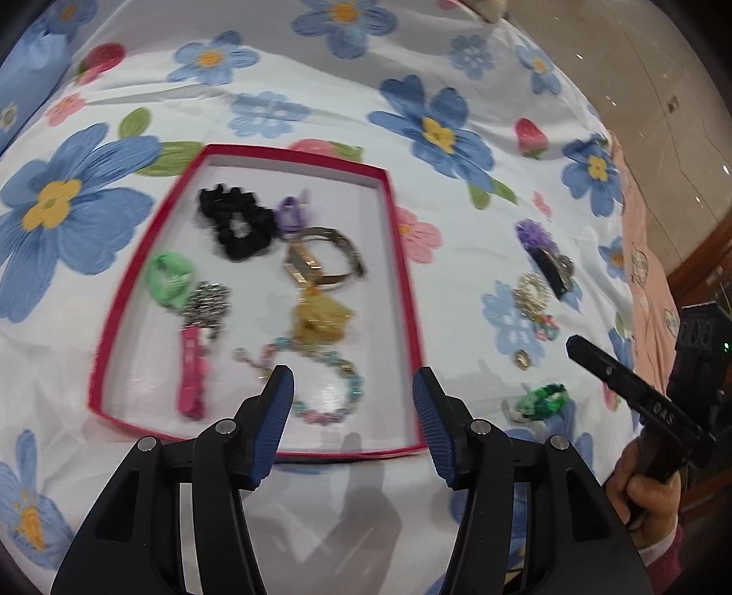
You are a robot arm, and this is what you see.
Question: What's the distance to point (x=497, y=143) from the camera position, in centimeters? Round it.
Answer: 50 cm

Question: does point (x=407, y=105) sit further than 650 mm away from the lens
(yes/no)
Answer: no

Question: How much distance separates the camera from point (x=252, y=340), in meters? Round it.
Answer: 0.18 m

